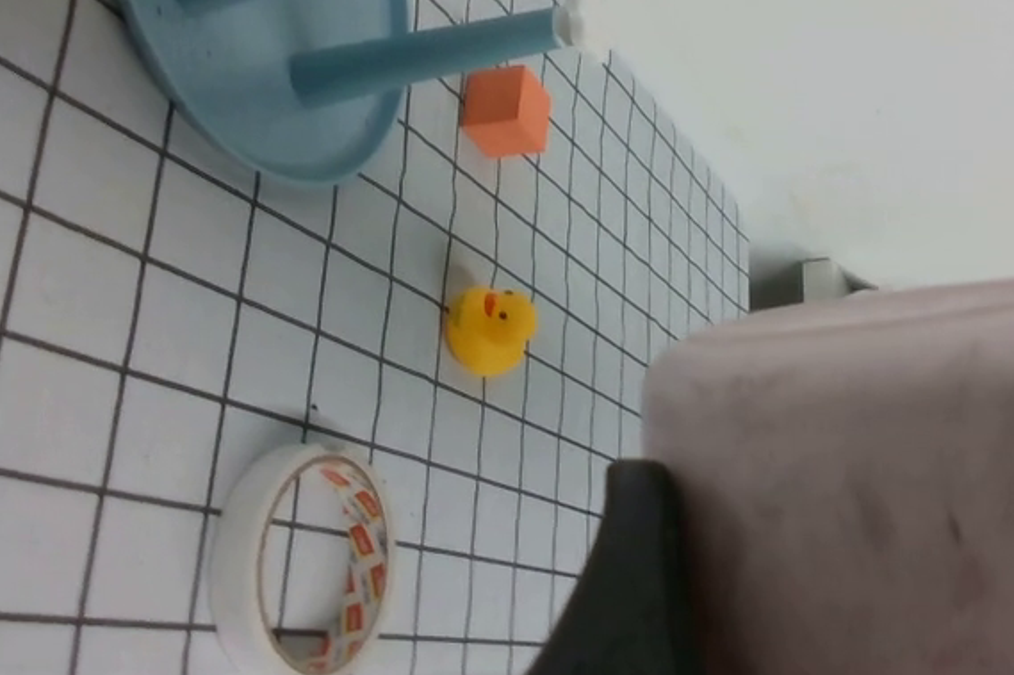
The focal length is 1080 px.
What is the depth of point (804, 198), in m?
1.040
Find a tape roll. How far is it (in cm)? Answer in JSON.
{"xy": [241, 615], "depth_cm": 38.4}
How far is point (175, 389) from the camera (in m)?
0.387
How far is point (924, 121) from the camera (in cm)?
89.1
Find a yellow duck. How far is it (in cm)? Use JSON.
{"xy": [490, 325], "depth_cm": 54.4}
